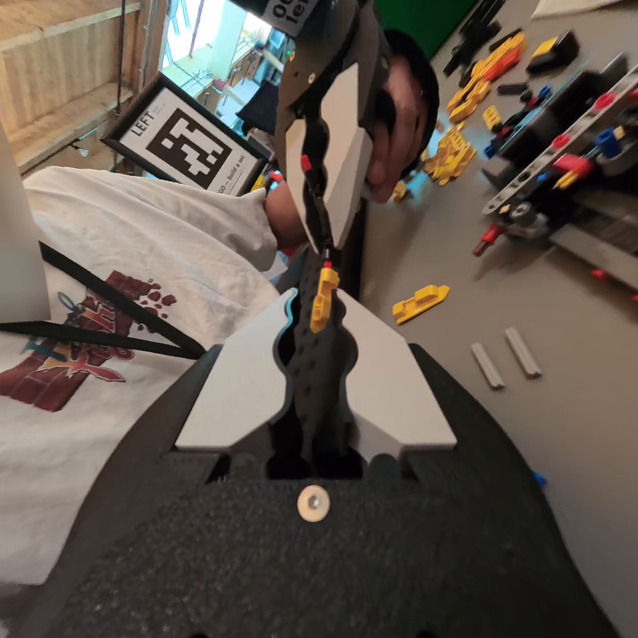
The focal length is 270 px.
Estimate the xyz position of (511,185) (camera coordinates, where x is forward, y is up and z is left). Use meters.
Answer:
(0.126, 0.063, -0.091)

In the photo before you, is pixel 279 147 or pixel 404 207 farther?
pixel 404 207

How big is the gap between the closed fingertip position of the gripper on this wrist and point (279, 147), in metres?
0.126

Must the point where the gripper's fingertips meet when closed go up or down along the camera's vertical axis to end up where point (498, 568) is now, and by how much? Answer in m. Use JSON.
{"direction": "down", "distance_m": 0.054}

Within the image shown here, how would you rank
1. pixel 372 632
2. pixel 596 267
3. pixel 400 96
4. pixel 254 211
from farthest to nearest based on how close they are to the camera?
pixel 254 211 > pixel 400 96 > pixel 596 267 > pixel 372 632

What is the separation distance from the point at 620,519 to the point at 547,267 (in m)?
0.094

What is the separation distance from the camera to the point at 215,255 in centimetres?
36.3

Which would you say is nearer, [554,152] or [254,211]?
[554,152]

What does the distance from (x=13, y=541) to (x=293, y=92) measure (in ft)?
1.193

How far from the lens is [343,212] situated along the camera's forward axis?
0.153 m

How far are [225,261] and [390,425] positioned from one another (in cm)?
34.9

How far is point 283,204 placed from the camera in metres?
0.430

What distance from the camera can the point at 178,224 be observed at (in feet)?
1.149

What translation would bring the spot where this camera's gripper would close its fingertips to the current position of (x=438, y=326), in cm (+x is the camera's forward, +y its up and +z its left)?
(0.5, -2.0, -7.1)

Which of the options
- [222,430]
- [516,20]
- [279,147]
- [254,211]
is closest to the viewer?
[222,430]

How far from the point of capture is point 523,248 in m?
0.135

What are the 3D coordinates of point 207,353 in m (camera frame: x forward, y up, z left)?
(0.092, -0.012, 0.038)

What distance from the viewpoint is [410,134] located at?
0.177 m

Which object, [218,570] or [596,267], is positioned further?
[596,267]

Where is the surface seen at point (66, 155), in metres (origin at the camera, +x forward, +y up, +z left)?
(4.021, 2.463, 3.791)

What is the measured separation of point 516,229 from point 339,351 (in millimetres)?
131

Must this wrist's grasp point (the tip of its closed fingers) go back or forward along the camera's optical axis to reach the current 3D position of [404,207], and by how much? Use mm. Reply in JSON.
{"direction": "forward", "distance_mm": 98}

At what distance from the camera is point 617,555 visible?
7.3 cm

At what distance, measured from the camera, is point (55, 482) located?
20.1 centimetres

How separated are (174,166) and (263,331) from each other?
754 millimetres

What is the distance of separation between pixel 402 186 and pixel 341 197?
0.466 feet

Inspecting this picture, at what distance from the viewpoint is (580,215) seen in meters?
0.114
